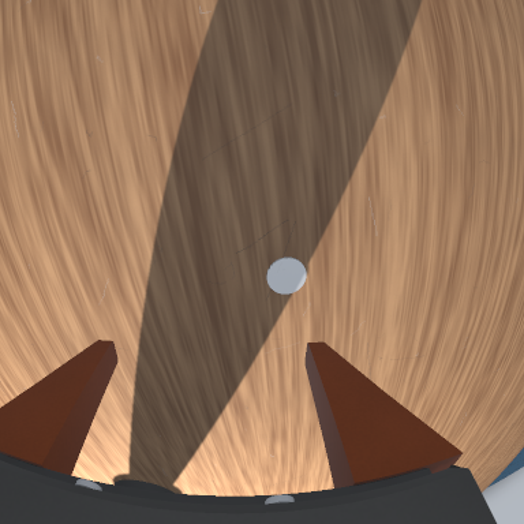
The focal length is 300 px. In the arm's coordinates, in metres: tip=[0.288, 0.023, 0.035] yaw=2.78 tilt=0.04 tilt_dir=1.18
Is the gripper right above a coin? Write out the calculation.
Coin: pixel (287, 276)
Going straight down, the gripper lands at: (219, 259)
Offset right in the picture ≈ 0.039 m
Offset up in the picture ≈ -0.011 m
Picture right, in the arm's axes = (cos(yaw), sin(yaw)) = (cos(2.78), sin(2.78)) = (-0.935, 0.354)
Picture up, in the arm's axes = (-sin(yaw), cos(yaw)) = (-0.354, -0.935)
Move = offset right * picture right + offset up * picture up = 0.039 * (-0.935, 0.354) + (-0.011) * (-0.354, -0.935) = (-0.033, 0.024) m
Target = tip + move = (0.288, 0.023) + (-0.033, 0.024) = (0.255, 0.047) m
Distance to move = sqrt((-0.033)^2 + 0.024^2) = 0.041 m
Lined up (within 0.02 m)? 0.041 >= 0.02, so no
